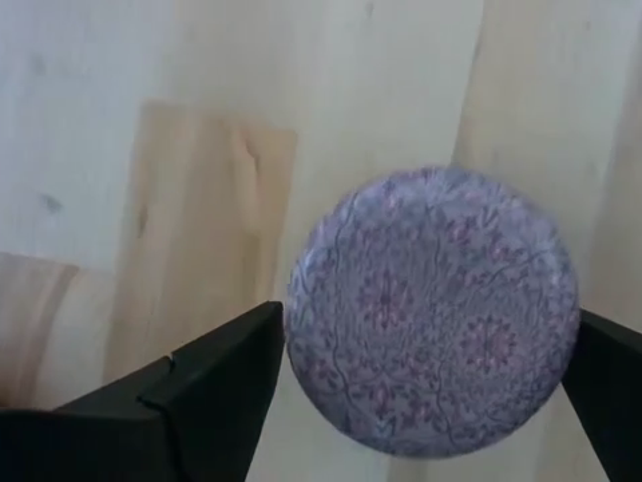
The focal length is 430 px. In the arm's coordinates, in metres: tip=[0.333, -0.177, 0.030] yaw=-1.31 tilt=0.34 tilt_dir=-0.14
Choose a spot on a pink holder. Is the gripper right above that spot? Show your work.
Pink holder: pixel (432, 319)
Where the gripper would land: (419, 320)
Error right in the image ≈ -0.003 m
Error up in the image ≈ 0.006 m
Image right, in the arm's axes = (cos(yaw), sin(yaw)) = (cos(-1.31), sin(-1.31)) = (0.258, -0.966)
Image up, in the arm's axes = (-sin(yaw), cos(yaw)) = (0.966, 0.258)
Move = error right · image right + error up · image up = -0.003 · (0.258, -0.966) + 0.006 · (0.966, 0.258) = (0.005, 0.004) m
Goal = tip + move = (0.333, -0.177) + (0.005, 0.004) = (0.338, -0.173) m
Distance to move = √(0.005² + 0.004²) = 0.006 m
Lined up (within 0.02 m)? 0.006 < 0.02, so yes
